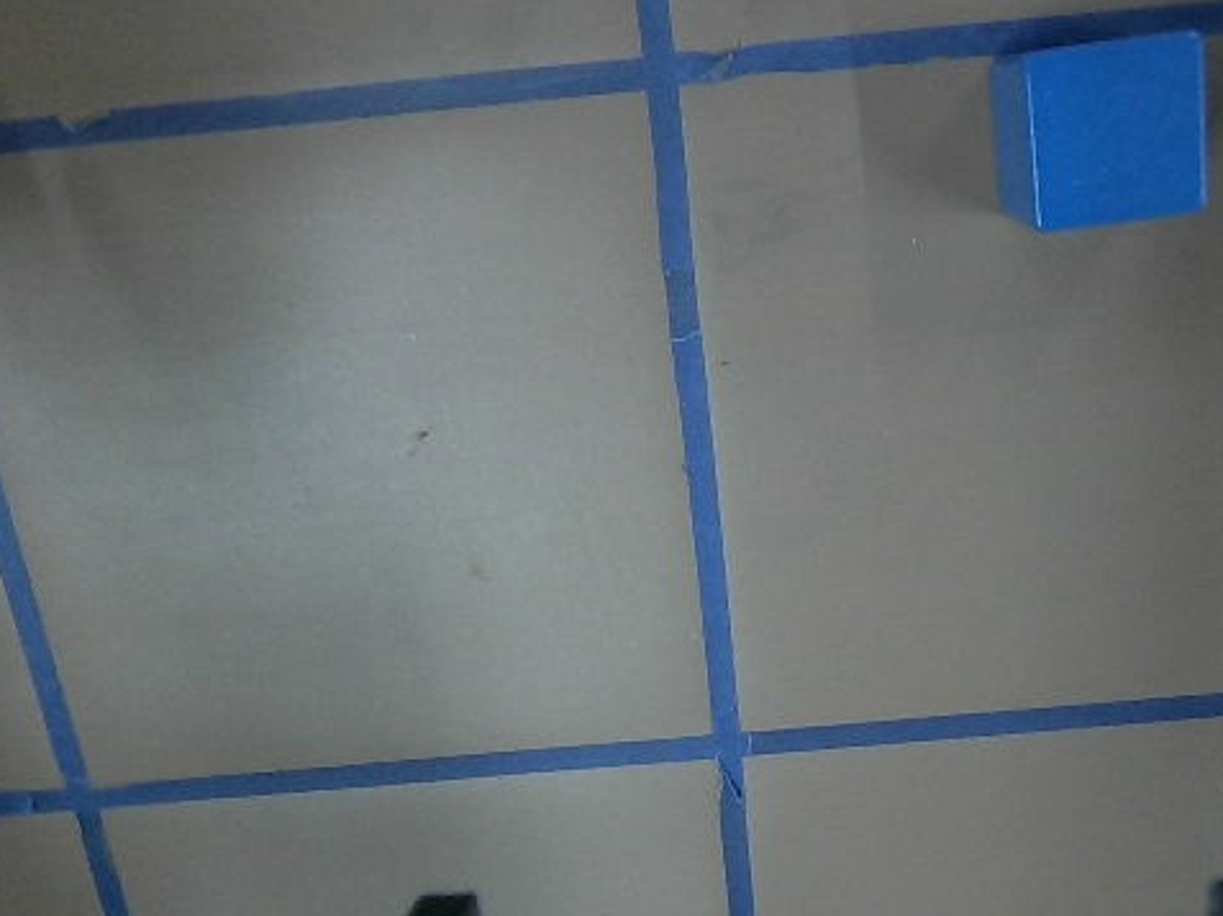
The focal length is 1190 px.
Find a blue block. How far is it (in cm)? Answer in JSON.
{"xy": [1098, 124], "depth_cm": 33.1}
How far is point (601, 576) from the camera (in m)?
0.426
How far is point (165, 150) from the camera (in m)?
0.379
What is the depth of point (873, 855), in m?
0.464
